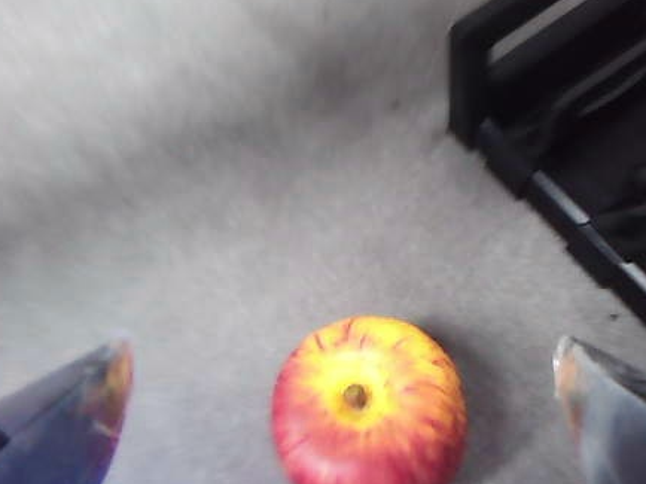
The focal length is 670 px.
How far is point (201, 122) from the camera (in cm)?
34.8
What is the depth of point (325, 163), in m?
0.33
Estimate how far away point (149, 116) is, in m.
0.35
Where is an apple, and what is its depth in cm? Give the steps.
Location: (366, 413)
Edges: (271, 419), (466, 419)
Size in pixels = 466 - 271 = 195 px
Real size ≈ 6.6 cm
Depth = focal length * real size / size in pixels = 670 * 6.6 / 195 = 22.7 cm
